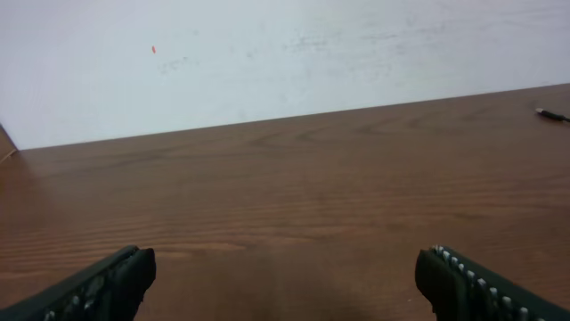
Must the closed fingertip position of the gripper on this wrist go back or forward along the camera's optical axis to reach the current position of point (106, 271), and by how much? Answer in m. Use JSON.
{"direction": "back", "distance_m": 0.019}

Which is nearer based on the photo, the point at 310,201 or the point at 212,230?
the point at 212,230

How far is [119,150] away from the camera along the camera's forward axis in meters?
0.568

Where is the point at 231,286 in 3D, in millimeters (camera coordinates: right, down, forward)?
(-55, 123, 282)

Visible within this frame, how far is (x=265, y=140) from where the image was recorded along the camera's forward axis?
1.768ft

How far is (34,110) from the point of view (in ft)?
1.882

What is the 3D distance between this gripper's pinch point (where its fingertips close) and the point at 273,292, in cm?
19.9

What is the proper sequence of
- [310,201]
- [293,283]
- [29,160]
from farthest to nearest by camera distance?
[29,160] > [310,201] > [293,283]

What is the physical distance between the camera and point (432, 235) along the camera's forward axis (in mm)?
311

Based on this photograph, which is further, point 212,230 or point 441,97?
point 441,97

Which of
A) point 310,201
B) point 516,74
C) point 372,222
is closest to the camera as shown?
point 372,222

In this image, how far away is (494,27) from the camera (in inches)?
22.04

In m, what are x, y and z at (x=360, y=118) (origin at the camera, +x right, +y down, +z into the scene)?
(0.147, -0.086, 0.583)

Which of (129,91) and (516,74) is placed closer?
(129,91)

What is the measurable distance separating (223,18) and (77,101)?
0.337 meters

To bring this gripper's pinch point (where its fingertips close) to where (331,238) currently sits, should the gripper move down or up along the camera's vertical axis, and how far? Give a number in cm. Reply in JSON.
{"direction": "down", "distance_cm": 5.2}

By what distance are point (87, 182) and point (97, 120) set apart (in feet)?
0.579

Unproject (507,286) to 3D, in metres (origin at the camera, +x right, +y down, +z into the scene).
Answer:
(0.051, 0.029, 0.067)

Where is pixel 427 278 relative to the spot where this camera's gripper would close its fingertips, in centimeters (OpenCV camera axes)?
(4.8, 0.6, 0.2)

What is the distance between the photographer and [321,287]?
0.272 m

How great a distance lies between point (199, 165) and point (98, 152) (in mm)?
244

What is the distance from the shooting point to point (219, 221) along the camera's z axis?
14.33 inches

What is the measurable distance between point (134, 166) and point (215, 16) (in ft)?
0.992

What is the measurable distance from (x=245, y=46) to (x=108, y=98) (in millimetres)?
294

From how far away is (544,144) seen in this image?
0.437 m

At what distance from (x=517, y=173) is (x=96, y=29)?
70.5 centimetres

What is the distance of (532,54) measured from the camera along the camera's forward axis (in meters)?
0.593
